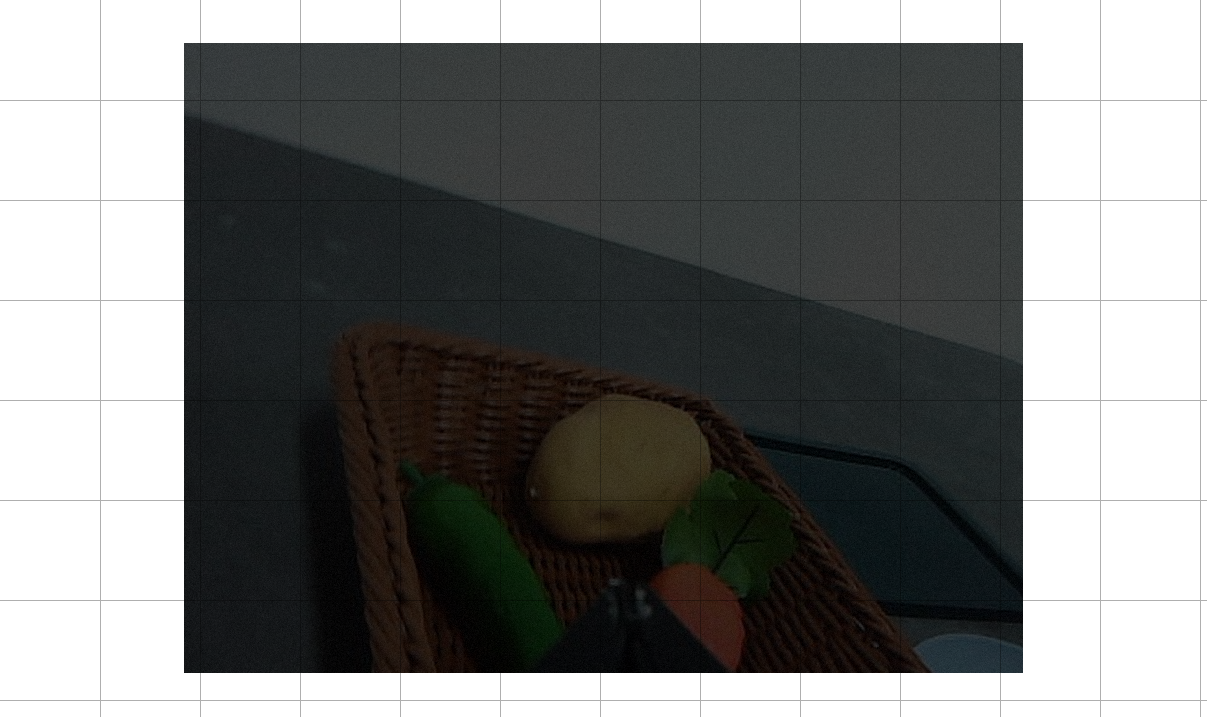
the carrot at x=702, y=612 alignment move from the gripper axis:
right by 0.03 m, down by 0.09 m
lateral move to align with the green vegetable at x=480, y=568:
left by 0.05 m
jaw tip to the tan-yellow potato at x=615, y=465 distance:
0.20 m
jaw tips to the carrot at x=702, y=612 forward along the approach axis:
0.14 m
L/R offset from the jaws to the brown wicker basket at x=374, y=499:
left by 0.07 m
